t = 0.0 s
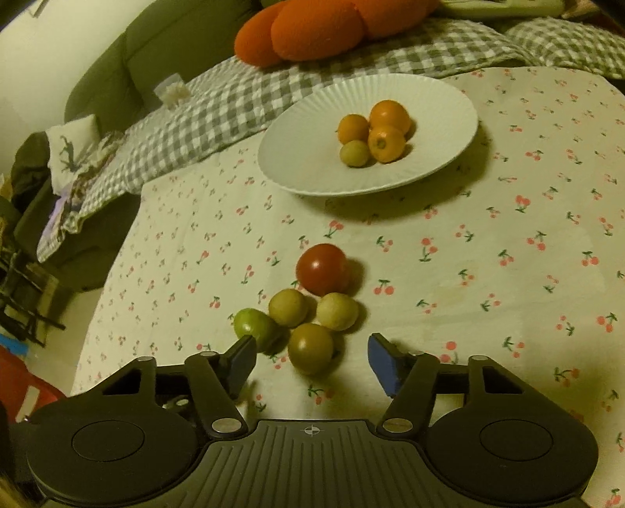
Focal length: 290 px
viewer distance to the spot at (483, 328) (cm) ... 15
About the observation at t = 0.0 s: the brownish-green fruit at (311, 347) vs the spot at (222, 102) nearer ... brownish-green fruit at (311, 347)
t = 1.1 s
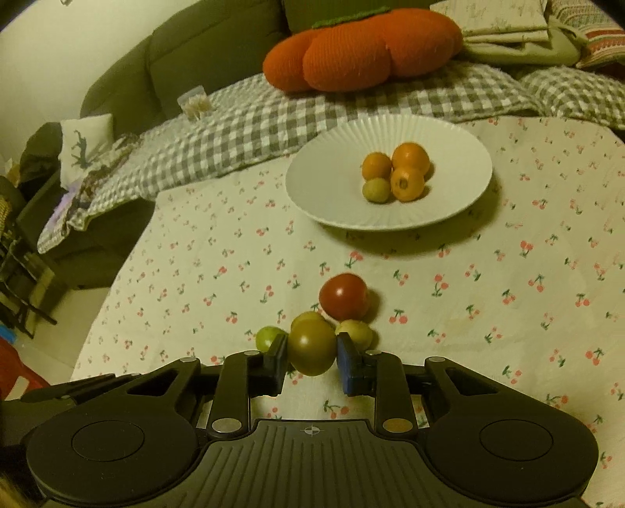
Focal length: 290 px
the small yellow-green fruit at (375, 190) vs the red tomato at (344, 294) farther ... small yellow-green fruit
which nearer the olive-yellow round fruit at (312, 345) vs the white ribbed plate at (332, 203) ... olive-yellow round fruit
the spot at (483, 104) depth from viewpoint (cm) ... 31
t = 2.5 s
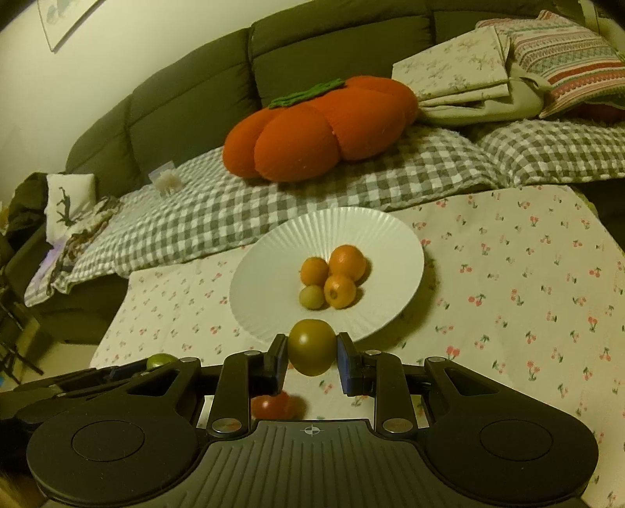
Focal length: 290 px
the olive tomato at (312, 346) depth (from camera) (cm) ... 13
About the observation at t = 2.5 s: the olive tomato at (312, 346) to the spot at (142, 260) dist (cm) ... 53
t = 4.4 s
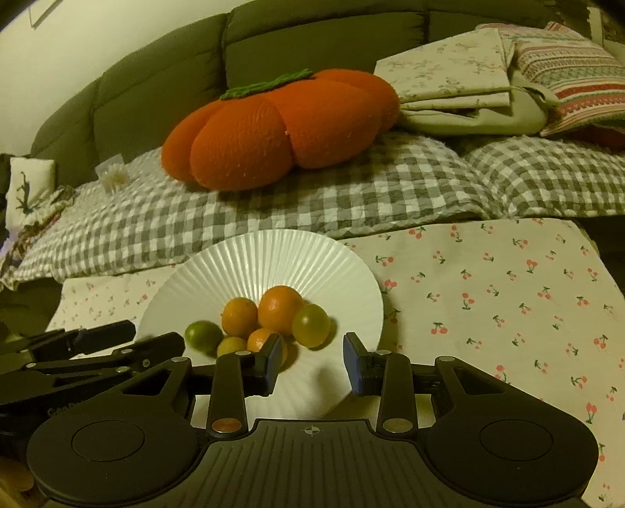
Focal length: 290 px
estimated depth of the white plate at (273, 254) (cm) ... 29
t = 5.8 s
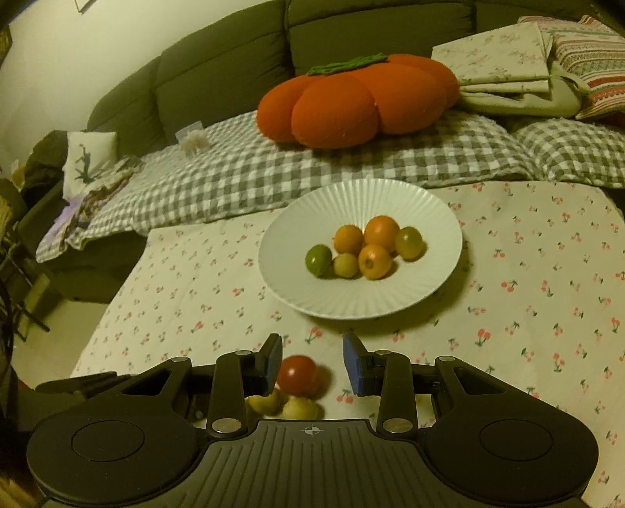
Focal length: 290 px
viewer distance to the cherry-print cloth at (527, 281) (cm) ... 24
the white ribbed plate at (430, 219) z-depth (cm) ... 30
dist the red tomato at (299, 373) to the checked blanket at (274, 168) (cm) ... 34
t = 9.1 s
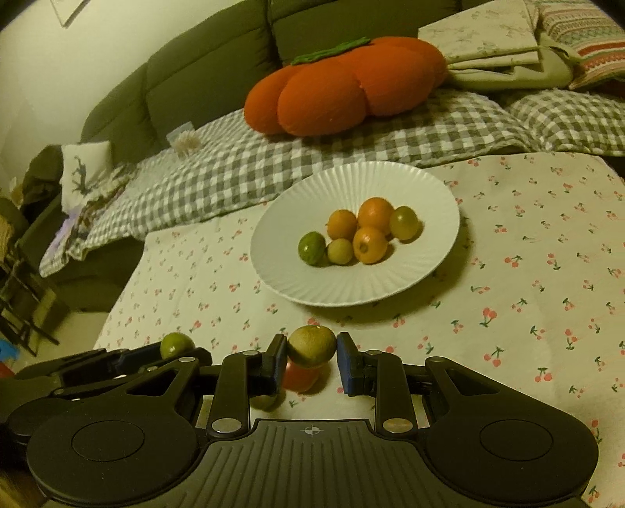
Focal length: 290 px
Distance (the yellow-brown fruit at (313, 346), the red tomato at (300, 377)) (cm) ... 9
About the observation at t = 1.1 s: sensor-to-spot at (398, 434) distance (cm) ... 5
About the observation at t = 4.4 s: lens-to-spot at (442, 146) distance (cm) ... 40
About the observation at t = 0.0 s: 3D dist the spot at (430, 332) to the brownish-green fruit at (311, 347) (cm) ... 7
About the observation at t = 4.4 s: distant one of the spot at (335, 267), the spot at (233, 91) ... spot at (233, 91)
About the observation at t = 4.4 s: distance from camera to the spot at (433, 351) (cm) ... 21
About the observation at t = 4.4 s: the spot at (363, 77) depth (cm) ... 34
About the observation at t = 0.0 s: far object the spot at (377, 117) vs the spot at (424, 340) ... spot at (377, 117)
